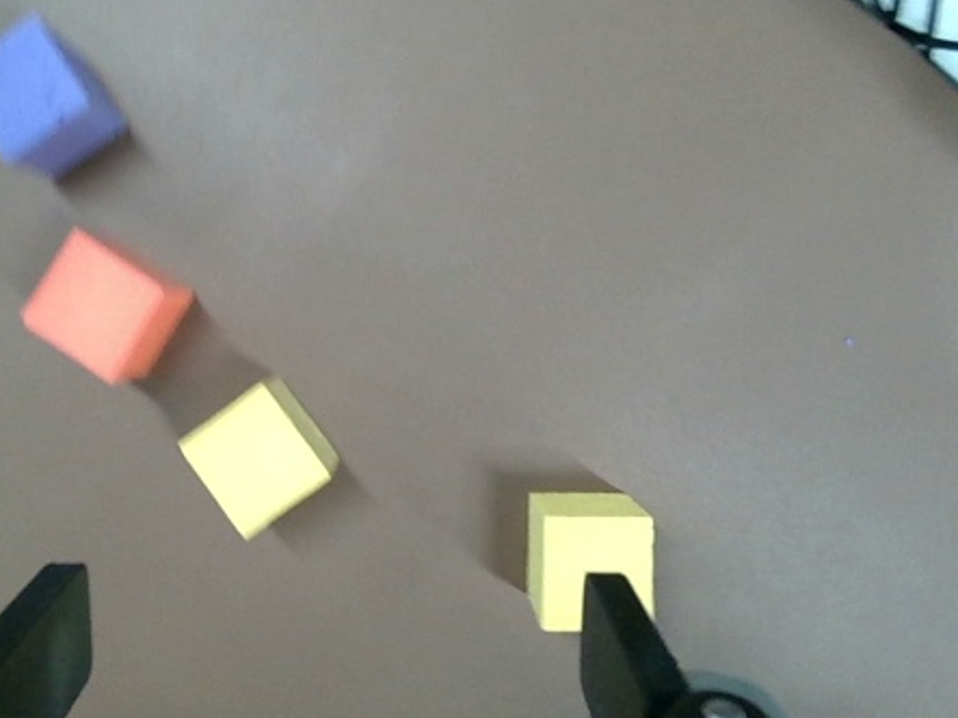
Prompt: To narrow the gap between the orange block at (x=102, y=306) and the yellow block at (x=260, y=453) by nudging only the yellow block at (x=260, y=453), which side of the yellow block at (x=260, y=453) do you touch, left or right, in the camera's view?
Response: right

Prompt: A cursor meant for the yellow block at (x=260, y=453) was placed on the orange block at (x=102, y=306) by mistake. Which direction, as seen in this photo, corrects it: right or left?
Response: right

